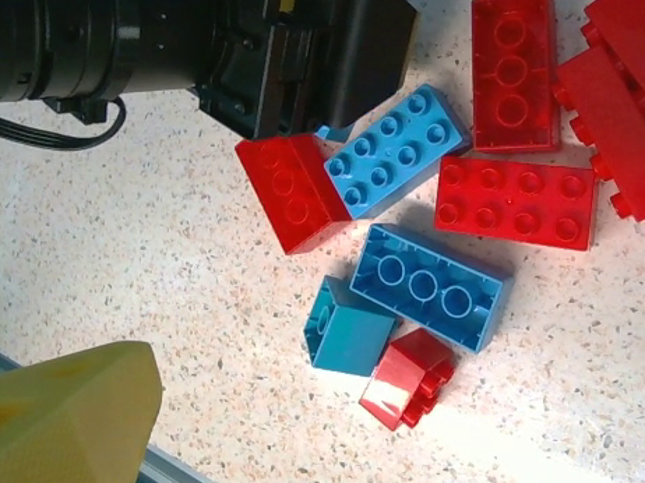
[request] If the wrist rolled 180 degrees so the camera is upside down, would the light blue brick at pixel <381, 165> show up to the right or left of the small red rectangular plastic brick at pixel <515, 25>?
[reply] right
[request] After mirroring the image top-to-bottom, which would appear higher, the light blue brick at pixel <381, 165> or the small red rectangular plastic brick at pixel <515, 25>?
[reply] the light blue brick
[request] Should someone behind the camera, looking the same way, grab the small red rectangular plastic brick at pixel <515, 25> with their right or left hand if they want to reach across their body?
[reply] left
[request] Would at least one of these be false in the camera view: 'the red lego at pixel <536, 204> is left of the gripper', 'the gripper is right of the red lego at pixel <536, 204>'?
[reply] yes
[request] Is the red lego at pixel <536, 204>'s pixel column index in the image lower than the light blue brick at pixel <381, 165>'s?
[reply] no
